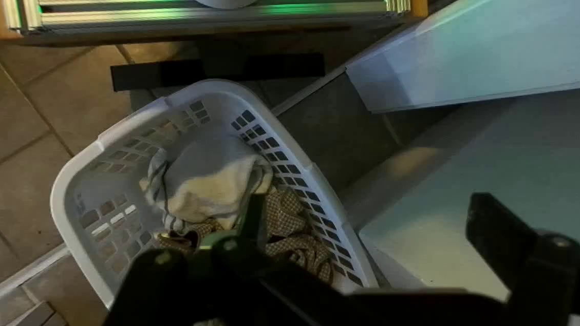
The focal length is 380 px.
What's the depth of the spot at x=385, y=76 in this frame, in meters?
About 0.817 m.

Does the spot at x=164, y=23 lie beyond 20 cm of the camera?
Yes.

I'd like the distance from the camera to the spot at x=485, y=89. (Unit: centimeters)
About 57.9 cm.

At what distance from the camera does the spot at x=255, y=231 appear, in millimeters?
About 127 mm.

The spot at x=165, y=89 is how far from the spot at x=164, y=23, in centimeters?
About 47.5 cm.

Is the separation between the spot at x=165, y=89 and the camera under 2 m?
Yes.

